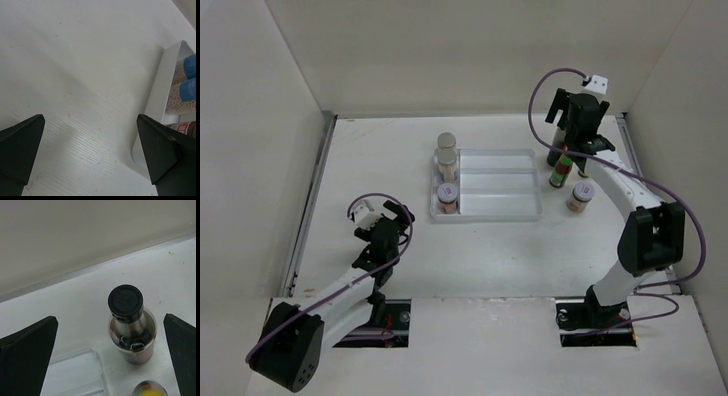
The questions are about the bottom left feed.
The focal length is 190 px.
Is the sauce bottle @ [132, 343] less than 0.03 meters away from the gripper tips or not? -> no
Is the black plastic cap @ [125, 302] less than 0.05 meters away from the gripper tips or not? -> yes
